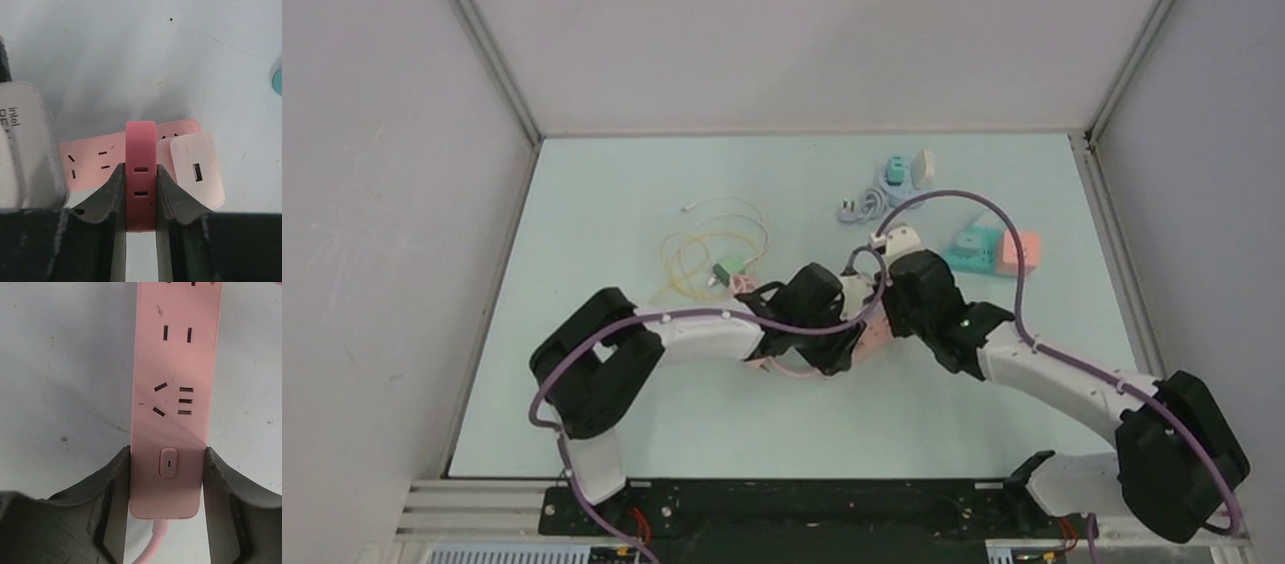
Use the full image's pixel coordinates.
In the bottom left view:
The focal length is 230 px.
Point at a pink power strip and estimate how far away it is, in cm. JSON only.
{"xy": [174, 399], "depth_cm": 13.1}
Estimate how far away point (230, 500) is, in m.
0.073
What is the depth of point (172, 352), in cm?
12.6
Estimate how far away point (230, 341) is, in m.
0.153
